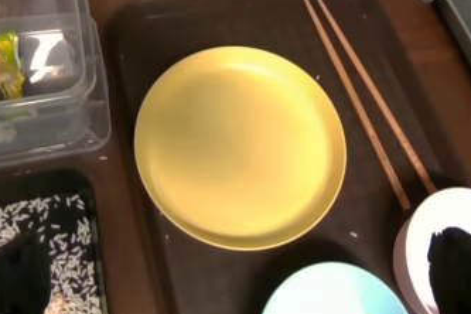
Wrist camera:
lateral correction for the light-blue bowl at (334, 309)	Right
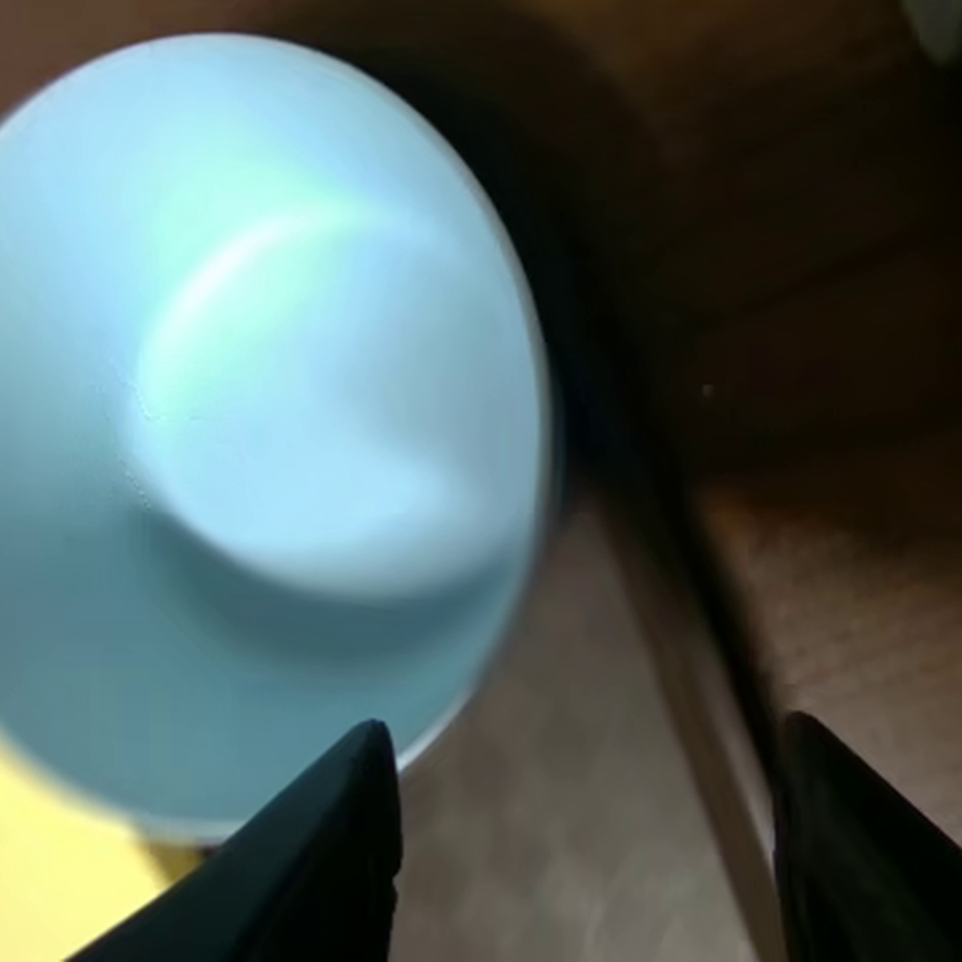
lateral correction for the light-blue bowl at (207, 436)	Left
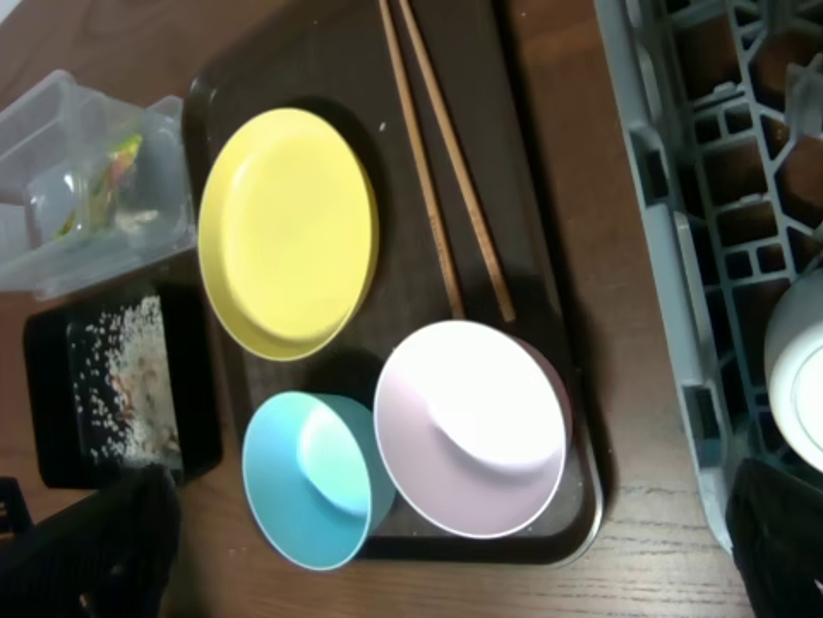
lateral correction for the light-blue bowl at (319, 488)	Left
